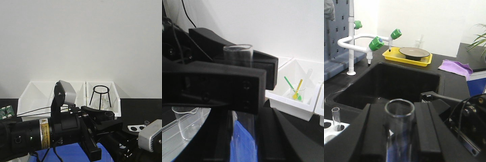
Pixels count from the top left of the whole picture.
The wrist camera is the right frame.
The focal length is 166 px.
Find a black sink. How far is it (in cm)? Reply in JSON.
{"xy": [396, 81], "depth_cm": 107.2}
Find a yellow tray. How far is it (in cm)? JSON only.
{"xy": [401, 59], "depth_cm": 111.3}
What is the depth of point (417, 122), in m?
0.096
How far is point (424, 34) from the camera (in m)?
1.352
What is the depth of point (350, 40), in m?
0.782
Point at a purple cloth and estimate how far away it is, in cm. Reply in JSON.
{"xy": [456, 66], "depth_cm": 111.6}
